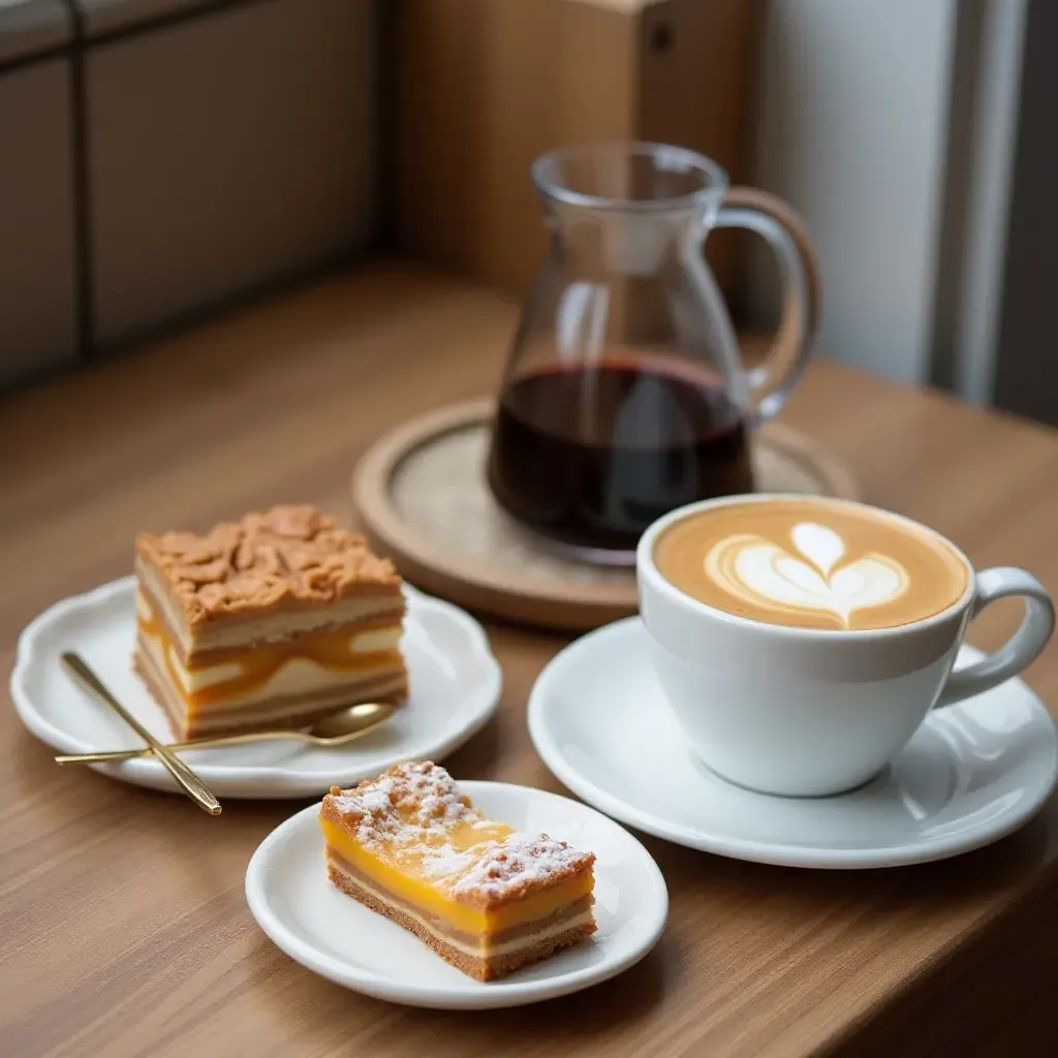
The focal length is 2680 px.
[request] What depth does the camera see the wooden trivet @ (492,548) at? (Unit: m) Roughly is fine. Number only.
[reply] 0.98
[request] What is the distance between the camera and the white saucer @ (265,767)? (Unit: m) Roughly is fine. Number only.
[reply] 0.84
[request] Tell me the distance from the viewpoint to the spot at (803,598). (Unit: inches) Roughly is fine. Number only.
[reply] 32
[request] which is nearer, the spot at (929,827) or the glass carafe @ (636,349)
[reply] spot at (929,827)
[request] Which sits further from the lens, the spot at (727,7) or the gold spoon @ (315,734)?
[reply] spot at (727,7)
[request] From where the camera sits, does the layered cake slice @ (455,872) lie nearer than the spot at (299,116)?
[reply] Yes.
